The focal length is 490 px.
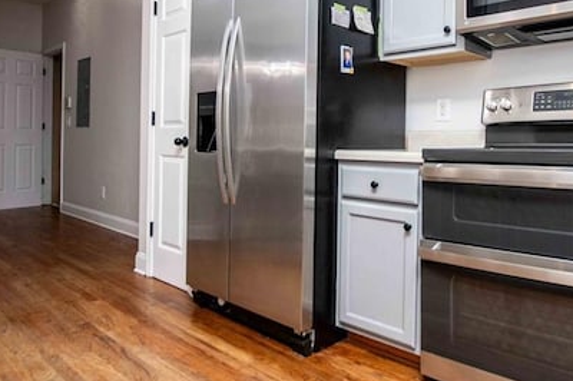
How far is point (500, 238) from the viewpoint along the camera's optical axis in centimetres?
158

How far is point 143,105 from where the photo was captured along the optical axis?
136 inches

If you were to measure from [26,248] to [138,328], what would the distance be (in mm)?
2305

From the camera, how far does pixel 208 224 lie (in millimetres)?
2604

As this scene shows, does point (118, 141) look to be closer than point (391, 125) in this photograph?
No

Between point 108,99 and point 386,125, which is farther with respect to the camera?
point 108,99

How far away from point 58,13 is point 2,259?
380 centimetres

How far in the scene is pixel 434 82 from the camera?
2.42 metres

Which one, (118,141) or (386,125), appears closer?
(386,125)

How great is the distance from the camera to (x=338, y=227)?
7.23ft

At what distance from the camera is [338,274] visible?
220 centimetres

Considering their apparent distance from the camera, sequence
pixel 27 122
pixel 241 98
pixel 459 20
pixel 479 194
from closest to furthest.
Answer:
1. pixel 479 194
2. pixel 459 20
3. pixel 241 98
4. pixel 27 122

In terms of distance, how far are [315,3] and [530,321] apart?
1.46 m

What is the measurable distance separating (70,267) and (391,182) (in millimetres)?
2662

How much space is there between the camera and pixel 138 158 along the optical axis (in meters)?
4.81

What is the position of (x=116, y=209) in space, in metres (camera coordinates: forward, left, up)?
(5.15, 1.69, -0.19)

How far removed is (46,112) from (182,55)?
14.8ft

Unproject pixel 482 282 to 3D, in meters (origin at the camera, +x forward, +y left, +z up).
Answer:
(1.63, -0.66, -0.31)

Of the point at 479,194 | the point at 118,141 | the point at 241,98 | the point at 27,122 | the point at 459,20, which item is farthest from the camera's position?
the point at 27,122

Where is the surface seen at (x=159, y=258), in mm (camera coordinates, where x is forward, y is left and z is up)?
(3355, 826, -447)

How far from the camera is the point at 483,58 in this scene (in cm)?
217

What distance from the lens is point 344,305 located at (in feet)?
7.15

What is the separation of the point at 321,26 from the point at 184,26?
1349 mm
